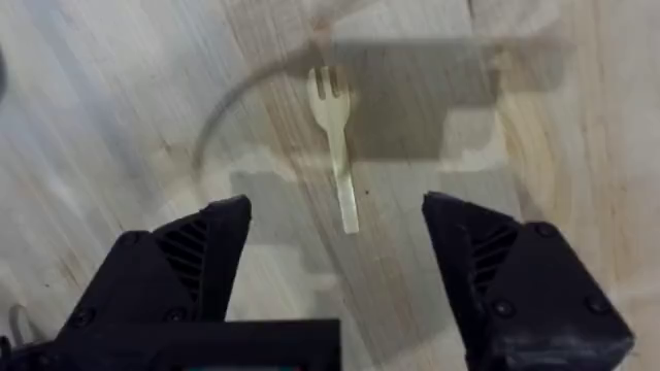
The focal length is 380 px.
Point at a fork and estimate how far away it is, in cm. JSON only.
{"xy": [328, 93], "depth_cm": 23.6}
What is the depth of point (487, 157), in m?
0.243
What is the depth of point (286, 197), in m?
0.262
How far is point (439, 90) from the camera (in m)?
0.232
